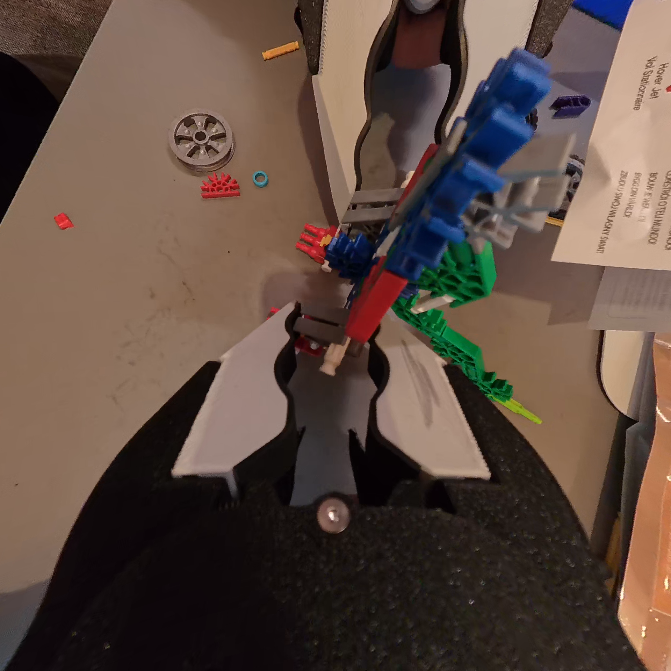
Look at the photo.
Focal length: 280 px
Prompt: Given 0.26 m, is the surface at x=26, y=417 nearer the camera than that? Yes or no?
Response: yes

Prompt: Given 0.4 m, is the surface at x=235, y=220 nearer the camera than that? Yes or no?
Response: yes

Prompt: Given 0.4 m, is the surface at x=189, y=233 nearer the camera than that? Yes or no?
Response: yes

